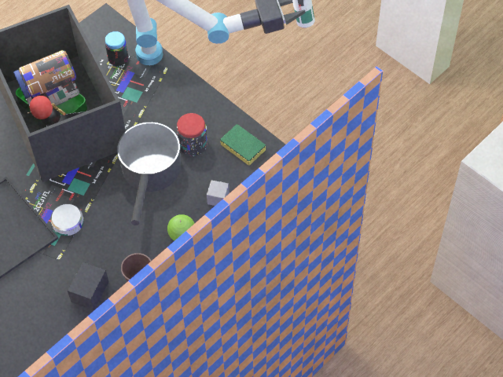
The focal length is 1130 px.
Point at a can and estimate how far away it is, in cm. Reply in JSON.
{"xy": [67, 219], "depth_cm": 303.4}
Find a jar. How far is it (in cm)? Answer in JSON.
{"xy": [45, 75], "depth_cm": 308.0}
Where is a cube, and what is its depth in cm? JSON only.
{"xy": [217, 192], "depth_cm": 305.7}
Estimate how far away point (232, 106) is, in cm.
327.2
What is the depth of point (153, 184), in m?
3.088
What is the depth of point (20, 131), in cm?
315.9
